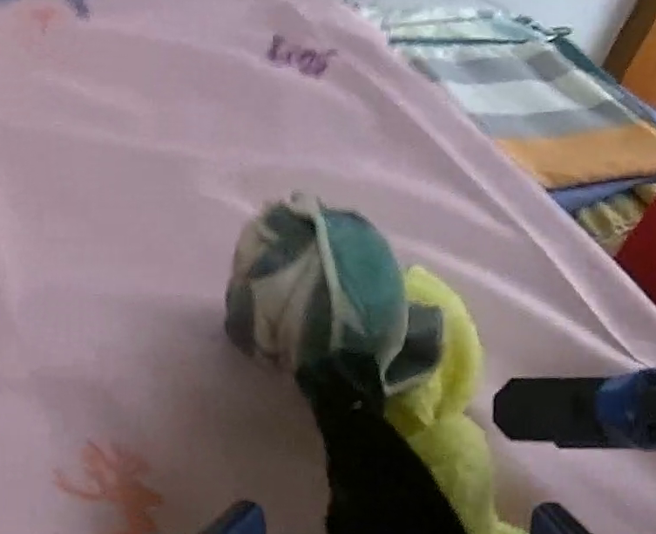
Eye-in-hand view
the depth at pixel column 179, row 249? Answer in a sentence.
The depth of pixel column 179, row 249 is 27.3 centimeters.

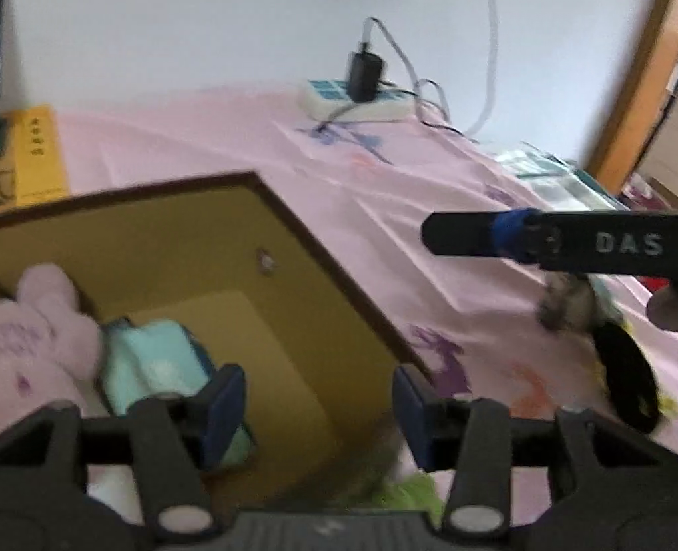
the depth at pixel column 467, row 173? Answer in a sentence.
The depth of pixel column 467, row 173 is 64.3 centimeters.

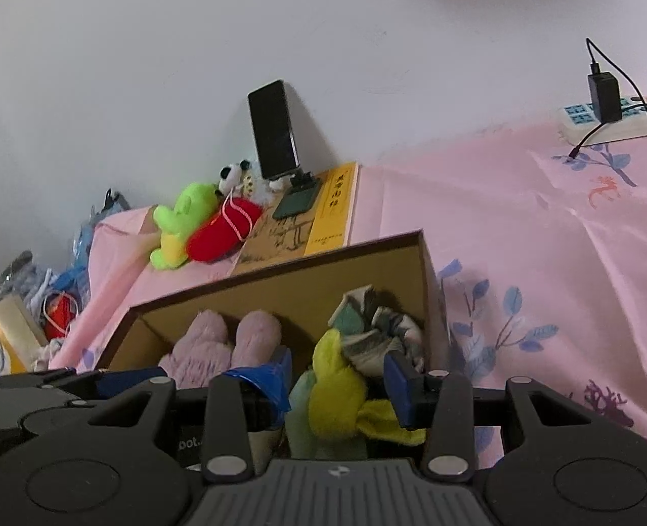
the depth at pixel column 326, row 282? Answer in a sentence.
The depth of pixel column 326, row 282 is 31.5 centimeters.

